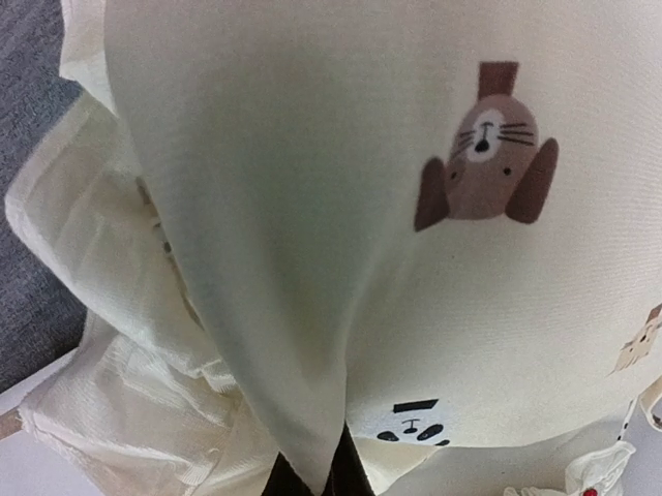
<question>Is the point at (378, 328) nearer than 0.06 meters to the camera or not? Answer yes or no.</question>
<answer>No</answer>
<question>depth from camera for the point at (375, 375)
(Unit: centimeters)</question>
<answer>12.6 centimeters</answer>
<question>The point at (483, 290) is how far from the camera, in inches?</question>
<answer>4.7 inches</answer>
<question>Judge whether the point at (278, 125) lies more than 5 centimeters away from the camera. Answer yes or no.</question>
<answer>Yes</answer>
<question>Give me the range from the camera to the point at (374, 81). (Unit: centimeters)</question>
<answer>9.6 centimeters</answer>
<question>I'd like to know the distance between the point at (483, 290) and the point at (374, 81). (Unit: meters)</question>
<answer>0.082 meters</answer>
